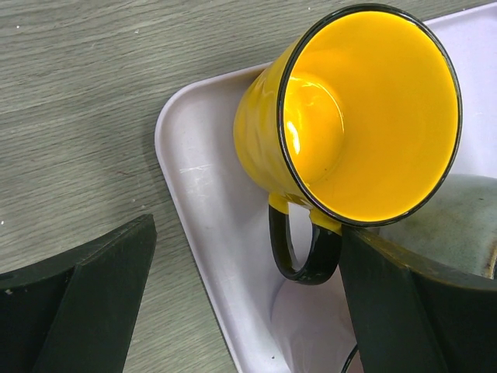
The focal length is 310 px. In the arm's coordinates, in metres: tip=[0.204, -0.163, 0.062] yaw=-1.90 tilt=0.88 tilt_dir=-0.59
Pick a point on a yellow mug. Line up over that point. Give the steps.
Yellow mug: pixel (347, 128)
Going straight down, the gripper lands at: (222, 211)
Offset right in the image ≈ 0.078 m
Offset up in the image ≈ 0.053 m
Image right, in the arm's axes = (cos(yaw), sin(yaw)) = (cos(-1.90), sin(-1.90)) = (-0.323, -0.946)
Image up, in the arm's axes = (-sin(yaw), cos(yaw)) = (0.946, -0.323)
Move = offset right × image right + offset up × image up = 0.078 × (-0.323, -0.946) + 0.053 × (0.946, -0.323) = (0.025, -0.091) m
Target = tip + move = (0.204, -0.163) + (0.025, -0.091) = (0.229, -0.254) m
Length of the move = √(0.025² + (-0.091)²) = 0.094 m
Lined up already (within 0.02 m)? 0.094 ≥ 0.02, so no
